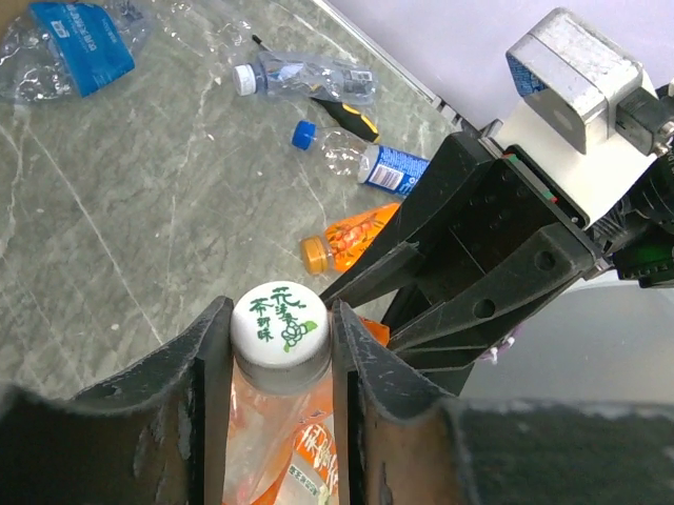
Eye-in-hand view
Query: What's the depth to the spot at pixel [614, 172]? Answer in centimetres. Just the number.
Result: 18.6
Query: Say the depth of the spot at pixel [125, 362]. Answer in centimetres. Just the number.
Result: 40.5
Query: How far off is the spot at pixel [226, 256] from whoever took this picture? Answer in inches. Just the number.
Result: 18.5
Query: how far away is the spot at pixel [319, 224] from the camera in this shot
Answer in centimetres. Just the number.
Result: 52.6
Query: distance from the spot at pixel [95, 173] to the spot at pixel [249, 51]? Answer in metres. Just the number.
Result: 0.241
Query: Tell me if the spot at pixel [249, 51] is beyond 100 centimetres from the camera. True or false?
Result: false
